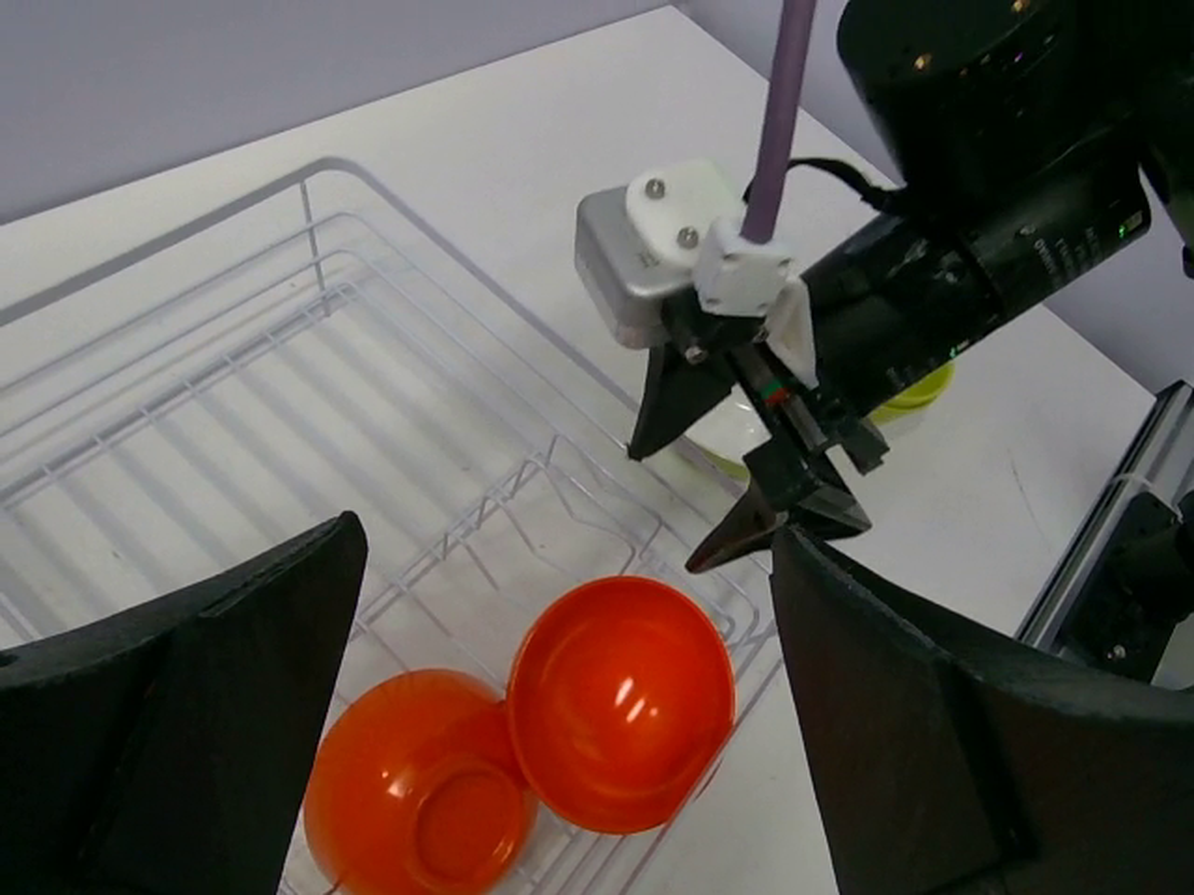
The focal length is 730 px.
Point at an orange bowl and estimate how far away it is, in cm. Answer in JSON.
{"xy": [620, 703], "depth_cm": 35.3}
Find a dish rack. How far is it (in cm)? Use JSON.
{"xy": [338, 364], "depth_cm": 51.6}
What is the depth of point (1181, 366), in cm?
74.4
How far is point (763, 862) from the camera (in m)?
0.424
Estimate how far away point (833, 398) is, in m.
0.237
